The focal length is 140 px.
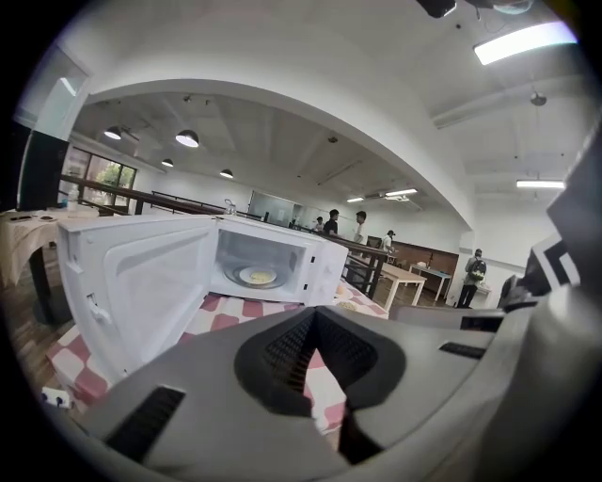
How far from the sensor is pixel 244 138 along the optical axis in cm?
313.3

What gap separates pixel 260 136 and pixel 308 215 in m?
2.831

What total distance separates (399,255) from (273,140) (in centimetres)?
507.5

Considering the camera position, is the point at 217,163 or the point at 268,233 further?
the point at 217,163

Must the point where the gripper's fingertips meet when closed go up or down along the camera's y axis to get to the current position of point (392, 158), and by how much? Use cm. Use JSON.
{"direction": "up", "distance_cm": 100.6}

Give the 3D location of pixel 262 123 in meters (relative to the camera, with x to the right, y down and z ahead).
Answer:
(-0.990, -2.478, 2.519)

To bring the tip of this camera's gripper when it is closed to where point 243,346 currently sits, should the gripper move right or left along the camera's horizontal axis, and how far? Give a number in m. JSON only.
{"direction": "left", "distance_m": 0.038}

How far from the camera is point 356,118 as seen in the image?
115.8 centimetres

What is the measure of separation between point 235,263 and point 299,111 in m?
1.487

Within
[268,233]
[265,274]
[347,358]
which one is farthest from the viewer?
[265,274]

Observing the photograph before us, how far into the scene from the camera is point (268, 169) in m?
4.419

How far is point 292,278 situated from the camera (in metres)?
0.518

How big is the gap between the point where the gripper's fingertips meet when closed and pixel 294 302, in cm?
42.5

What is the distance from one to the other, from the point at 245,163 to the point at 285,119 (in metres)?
2.508

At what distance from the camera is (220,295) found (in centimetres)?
39.8

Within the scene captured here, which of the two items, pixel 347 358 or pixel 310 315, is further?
pixel 310 315

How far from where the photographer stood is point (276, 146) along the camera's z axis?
3280mm

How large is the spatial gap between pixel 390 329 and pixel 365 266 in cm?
173.2

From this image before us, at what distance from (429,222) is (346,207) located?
2841 mm

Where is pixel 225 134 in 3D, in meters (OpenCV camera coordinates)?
(-2.164, -2.696, 2.894)

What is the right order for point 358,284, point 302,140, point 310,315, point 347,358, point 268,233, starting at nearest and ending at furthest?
point 347,358 < point 310,315 < point 268,233 < point 358,284 < point 302,140

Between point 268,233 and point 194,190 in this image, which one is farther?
point 194,190

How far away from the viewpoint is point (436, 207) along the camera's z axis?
344.7cm

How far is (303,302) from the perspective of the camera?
48.6 cm

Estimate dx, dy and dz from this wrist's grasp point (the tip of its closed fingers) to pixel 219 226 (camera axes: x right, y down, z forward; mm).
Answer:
(-263, -85, 257)

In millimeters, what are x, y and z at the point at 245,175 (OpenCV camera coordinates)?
(-2074, -2062, 4269)

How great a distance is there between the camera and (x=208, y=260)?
13.72 inches
